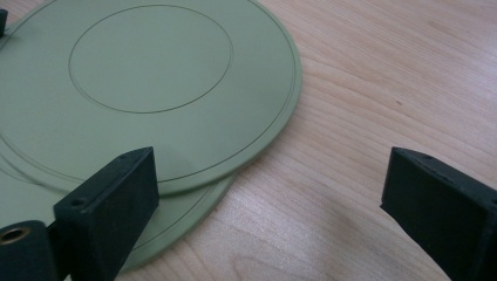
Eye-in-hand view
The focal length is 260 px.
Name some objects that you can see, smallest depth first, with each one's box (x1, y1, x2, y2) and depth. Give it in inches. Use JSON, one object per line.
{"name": "green round mat", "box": [0, 170, 234, 270], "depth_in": 4.0}
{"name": "green round mat", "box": [0, 0, 301, 194], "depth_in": 5.1}

